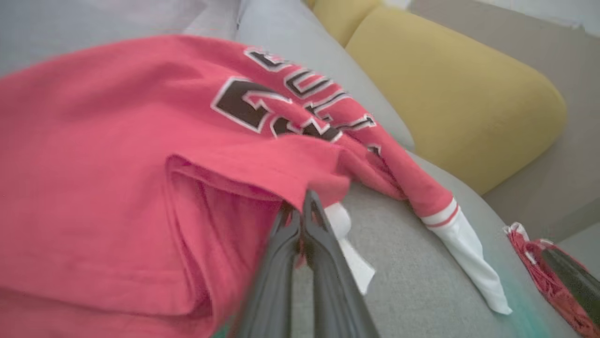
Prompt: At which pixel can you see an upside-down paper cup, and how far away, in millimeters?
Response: I can't answer that: there isn't an upside-down paper cup in the photo.

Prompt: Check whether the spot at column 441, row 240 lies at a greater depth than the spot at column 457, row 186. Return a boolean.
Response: false

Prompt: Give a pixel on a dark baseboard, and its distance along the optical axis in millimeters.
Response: I'd need a view that shows the dark baseboard, and this one doesn't.

